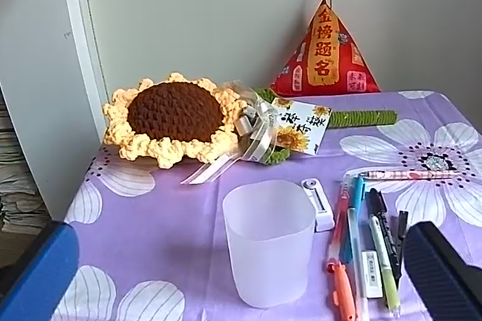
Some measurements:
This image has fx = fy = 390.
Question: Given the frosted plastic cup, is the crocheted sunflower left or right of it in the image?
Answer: Left

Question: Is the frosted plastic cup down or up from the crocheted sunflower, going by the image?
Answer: Down

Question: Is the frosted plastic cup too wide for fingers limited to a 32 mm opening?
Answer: Yes

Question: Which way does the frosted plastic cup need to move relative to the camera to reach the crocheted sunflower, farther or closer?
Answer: Farther

